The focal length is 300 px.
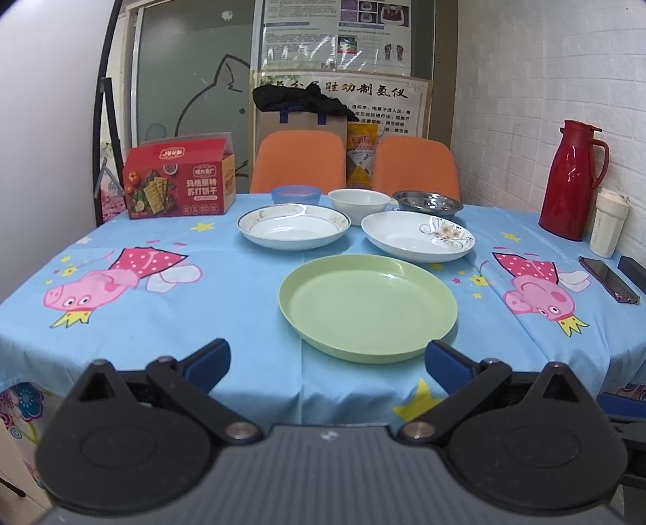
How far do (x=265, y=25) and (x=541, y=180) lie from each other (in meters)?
1.453

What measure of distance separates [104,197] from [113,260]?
5.012ft

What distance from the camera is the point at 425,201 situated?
1.935 ft

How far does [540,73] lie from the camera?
64.2 cm

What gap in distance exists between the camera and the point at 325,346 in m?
0.231

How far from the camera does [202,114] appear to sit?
1.439 m

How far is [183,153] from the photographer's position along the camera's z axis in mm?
519

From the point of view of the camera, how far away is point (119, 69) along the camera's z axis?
1.267 meters

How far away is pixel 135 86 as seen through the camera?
1331 mm

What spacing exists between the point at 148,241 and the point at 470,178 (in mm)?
1307

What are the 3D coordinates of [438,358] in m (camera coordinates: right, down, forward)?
(0.050, 0.042, 0.120)

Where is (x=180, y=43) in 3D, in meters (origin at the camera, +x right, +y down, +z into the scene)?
(-0.815, -1.240, 1.235)

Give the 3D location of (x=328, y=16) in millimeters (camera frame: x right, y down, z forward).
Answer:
(16, -1258, 1165)

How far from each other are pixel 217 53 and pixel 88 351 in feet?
5.431

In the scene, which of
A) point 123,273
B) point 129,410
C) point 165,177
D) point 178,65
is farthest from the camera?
point 178,65

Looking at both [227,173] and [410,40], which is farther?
[410,40]

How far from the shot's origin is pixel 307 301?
12.19 inches

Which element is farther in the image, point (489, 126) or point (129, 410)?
point (489, 126)

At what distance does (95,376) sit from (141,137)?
1.914m

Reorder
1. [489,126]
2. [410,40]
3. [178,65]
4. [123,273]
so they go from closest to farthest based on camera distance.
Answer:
[123,273]
[489,126]
[410,40]
[178,65]

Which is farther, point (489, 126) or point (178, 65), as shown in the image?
point (178, 65)

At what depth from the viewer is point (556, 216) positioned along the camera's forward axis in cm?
55.5

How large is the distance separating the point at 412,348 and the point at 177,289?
0.255m
